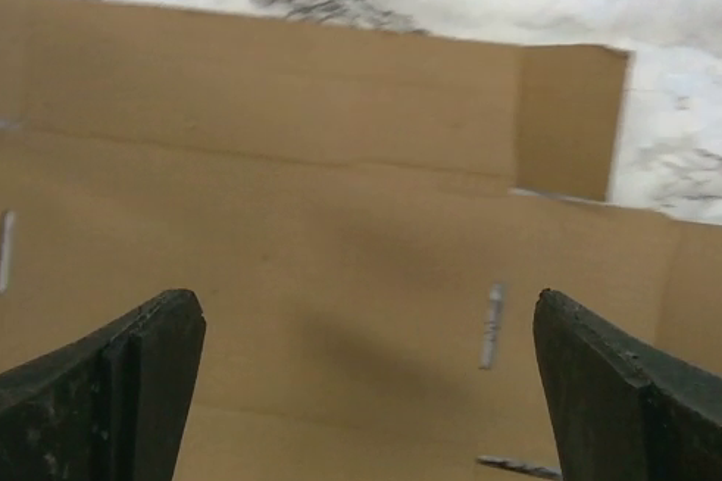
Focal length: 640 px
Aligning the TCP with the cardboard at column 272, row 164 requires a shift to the left.
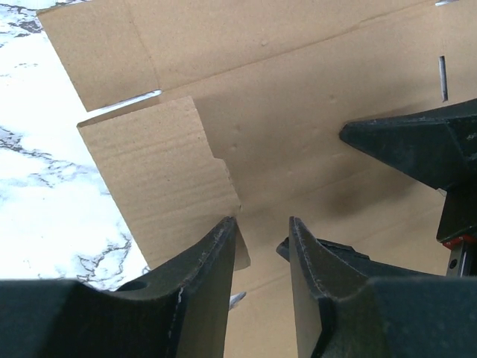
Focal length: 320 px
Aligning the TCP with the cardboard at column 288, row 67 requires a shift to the right.
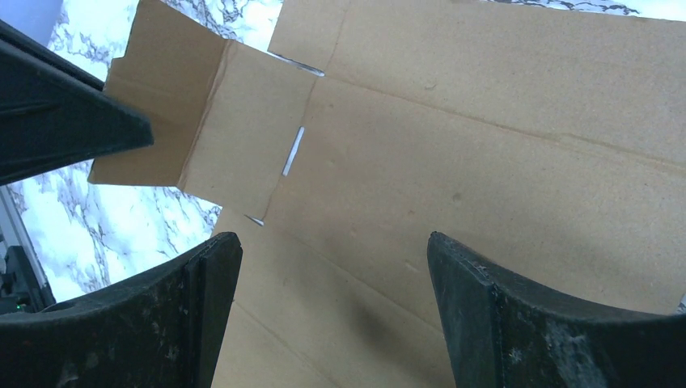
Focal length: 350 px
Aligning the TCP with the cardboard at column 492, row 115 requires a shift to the right.
